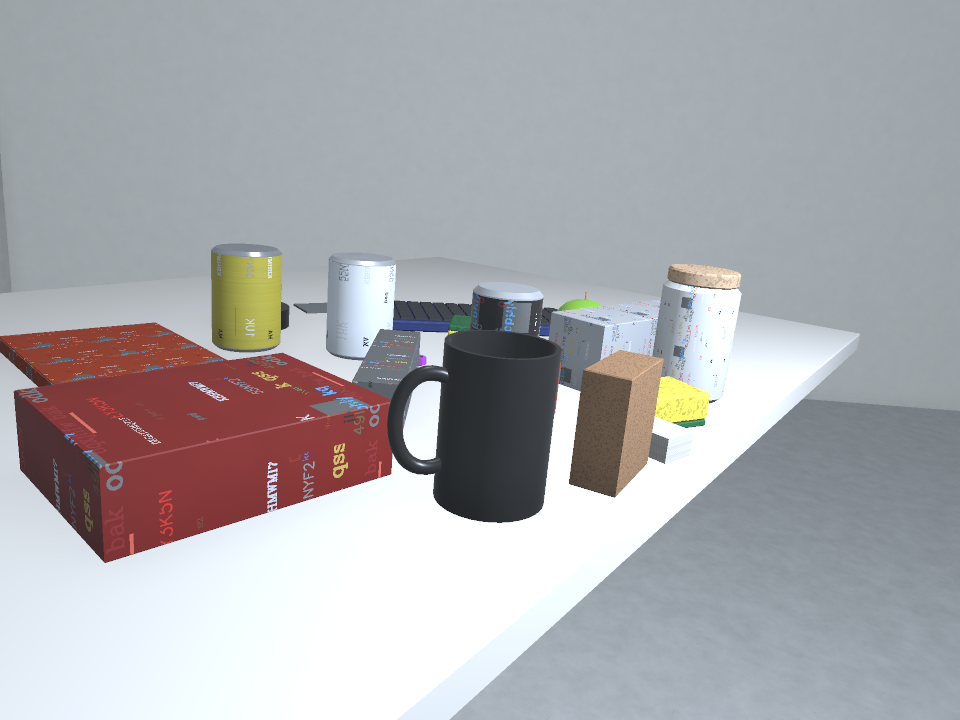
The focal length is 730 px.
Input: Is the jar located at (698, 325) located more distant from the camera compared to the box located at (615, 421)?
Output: yes
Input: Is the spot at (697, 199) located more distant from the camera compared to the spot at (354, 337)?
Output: yes
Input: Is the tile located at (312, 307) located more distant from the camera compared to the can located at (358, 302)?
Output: yes
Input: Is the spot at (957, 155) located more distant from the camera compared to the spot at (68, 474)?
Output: yes
